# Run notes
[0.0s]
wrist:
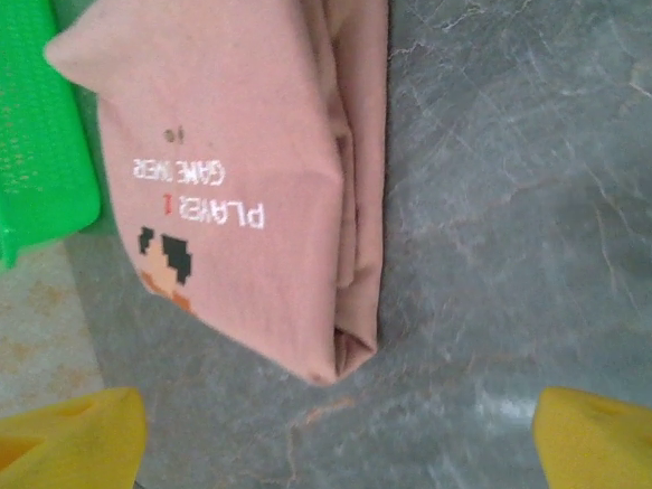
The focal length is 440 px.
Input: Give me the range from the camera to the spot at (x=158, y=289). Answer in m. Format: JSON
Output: {"result_m": 0.313}
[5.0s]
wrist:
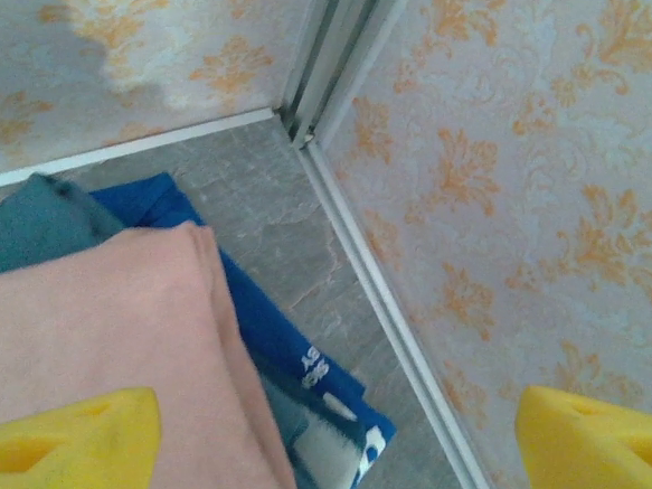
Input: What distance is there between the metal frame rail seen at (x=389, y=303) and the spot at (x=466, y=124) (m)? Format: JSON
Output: {"result_m": 0.168}
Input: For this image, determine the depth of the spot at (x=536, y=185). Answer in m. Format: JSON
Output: {"result_m": 0.218}
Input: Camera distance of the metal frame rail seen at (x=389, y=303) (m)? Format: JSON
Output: {"result_m": 0.361}
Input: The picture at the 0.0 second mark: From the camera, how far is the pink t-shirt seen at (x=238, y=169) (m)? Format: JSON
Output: {"result_m": 0.213}
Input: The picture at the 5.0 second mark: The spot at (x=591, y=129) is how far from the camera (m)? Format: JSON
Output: {"result_m": 0.183}
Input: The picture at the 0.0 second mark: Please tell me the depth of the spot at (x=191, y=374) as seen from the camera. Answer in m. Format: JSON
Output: {"result_m": 0.401}
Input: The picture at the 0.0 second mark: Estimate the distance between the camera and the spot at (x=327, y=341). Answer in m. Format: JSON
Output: {"result_m": 0.189}
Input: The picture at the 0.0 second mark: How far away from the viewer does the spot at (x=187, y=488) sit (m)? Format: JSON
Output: {"result_m": 0.485}
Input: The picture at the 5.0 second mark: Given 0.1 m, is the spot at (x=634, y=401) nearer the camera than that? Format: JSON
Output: {"result": false}
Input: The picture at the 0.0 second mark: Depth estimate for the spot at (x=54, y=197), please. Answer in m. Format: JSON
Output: {"result_m": 0.434}
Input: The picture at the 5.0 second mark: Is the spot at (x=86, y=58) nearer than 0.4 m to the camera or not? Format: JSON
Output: {"result": true}
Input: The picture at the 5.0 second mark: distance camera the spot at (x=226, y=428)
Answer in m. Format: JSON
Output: {"result_m": 0.175}
